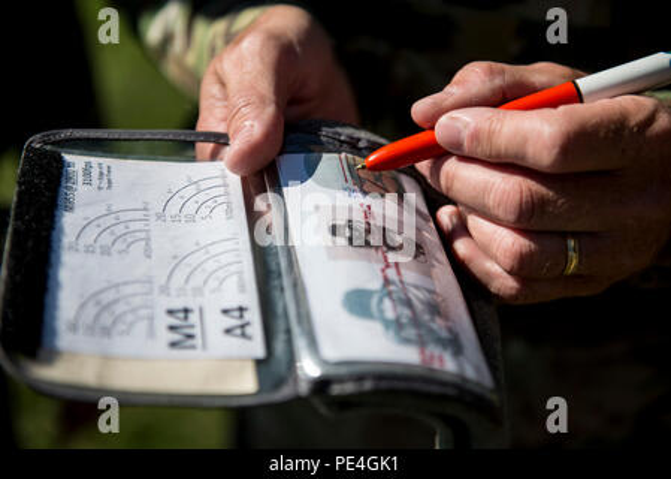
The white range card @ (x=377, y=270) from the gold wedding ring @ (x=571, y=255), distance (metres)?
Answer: 0.088 metres
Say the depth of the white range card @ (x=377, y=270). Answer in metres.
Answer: 0.314 metres
